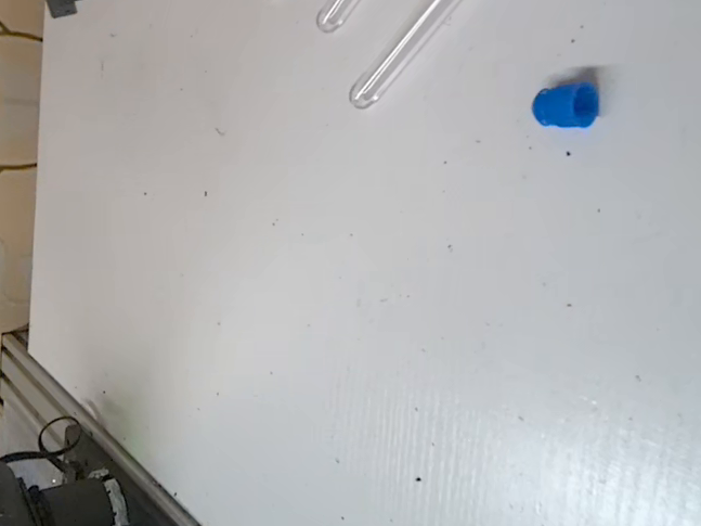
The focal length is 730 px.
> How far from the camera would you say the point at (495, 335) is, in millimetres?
~333 mm.
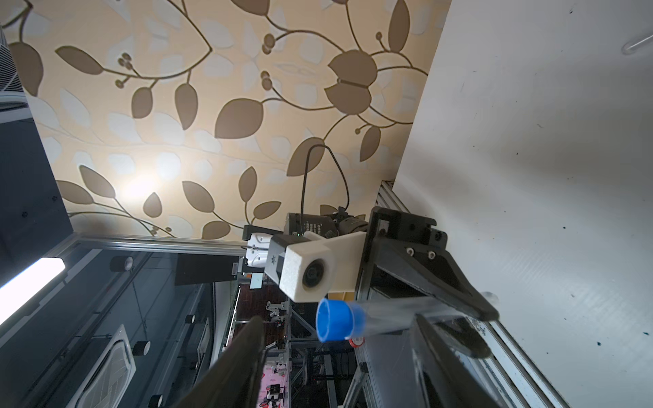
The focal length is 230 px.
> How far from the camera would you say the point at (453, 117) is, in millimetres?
~465 mm.
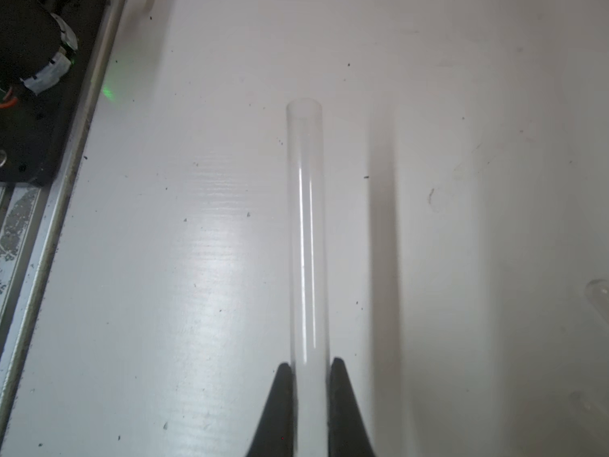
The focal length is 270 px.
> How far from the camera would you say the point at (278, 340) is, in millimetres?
~164 mm.
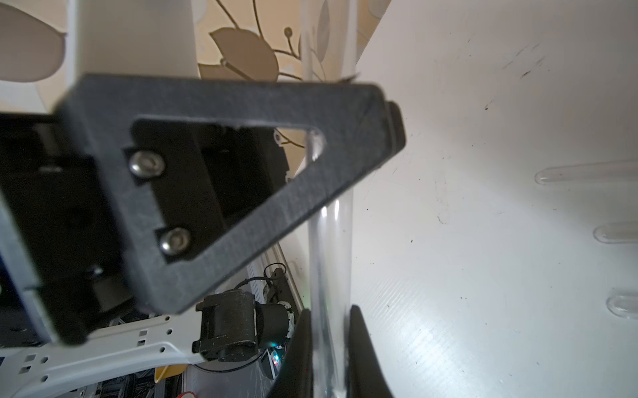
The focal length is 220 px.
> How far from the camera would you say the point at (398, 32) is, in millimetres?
~393 mm.
